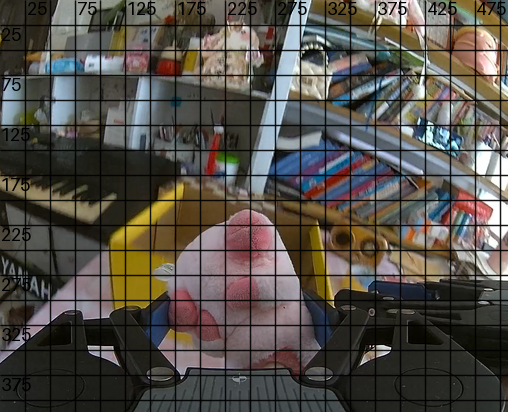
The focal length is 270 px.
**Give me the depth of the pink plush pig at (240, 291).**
4.2 inches

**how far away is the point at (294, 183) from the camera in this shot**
30.9 inches

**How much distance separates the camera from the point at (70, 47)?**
32.5 inches

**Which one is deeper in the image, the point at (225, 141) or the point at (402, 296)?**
the point at (225, 141)

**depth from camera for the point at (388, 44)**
20.4 inches

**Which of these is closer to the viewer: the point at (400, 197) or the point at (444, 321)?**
the point at (444, 321)

